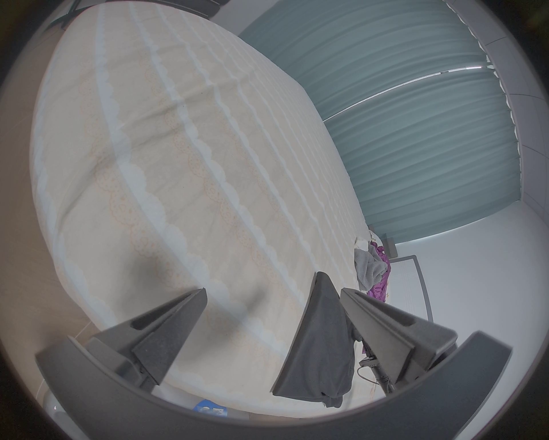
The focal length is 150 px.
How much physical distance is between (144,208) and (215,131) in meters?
0.12

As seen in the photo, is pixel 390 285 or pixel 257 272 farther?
pixel 390 285

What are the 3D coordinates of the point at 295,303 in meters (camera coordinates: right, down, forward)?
(0.030, 0.116, 0.189)

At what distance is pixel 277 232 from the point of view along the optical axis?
19.9cm

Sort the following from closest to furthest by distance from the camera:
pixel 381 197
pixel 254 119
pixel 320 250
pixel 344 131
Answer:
1. pixel 254 119
2. pixel 320 250
3. pixel 344 131
4. pixel 381 197

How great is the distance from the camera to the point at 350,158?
1397mm

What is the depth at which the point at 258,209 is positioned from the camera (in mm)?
183

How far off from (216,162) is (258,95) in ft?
0.84

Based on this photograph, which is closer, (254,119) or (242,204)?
(242,204)

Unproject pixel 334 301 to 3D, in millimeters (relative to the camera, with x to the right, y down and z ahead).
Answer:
(110, 150, 242)

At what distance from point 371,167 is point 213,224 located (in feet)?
5.62

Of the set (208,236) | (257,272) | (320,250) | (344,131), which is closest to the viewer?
(208,236)

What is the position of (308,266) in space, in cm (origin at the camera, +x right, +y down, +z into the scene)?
(5.7, 7.7, 23.8)

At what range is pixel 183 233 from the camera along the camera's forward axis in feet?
0.35

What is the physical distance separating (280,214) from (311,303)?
0.15m

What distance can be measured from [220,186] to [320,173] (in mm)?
374

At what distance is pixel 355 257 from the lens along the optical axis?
0.52 metres

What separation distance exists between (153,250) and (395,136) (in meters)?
1.81

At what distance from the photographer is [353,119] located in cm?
118.1

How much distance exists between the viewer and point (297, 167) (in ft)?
1.02

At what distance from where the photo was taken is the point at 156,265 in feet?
0.28

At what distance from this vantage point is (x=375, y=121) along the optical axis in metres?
1.10

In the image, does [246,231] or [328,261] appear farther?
[328,261]
